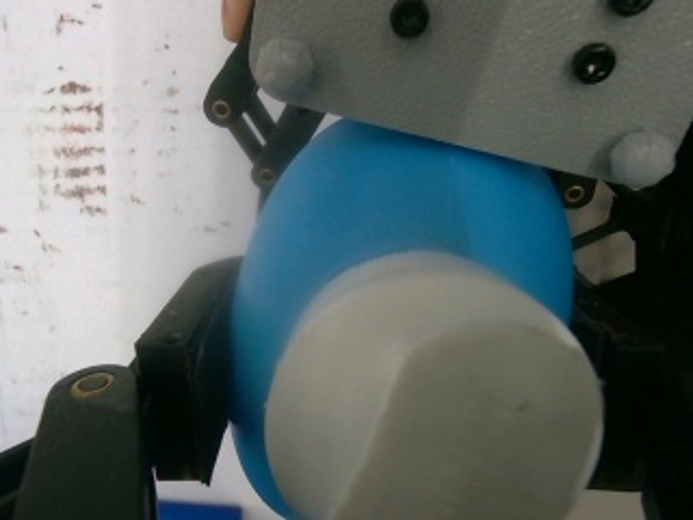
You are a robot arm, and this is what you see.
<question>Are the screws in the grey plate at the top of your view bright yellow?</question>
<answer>No, the screws in the grey plate are black.</answer>
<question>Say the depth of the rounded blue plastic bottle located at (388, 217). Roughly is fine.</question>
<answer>7 cm</answer>
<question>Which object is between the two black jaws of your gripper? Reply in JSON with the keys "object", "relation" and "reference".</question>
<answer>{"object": "blue bottle with a white cap", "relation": "between", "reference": "black gripper jaws"}</answer>
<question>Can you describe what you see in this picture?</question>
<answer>A rounded blue container with a big whitish cap sits between black gripper jaws, below a grey plate with black screws, with a white surface marked by brownish smudges behind it.</answer>
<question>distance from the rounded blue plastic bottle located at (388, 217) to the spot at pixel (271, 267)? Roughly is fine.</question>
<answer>2 cm</answer>
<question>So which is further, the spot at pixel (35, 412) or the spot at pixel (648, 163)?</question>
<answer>The spot at pixel (35, 412)</answer>
